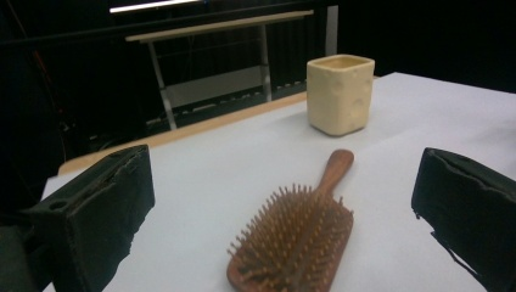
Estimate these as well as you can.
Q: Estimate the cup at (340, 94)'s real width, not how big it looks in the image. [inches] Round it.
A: 4 inches
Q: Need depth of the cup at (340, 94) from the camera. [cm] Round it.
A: 39 centimeters
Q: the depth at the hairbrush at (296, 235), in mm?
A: 221 millimeters
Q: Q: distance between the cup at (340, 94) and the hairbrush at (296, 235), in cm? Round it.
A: 24 centimeters
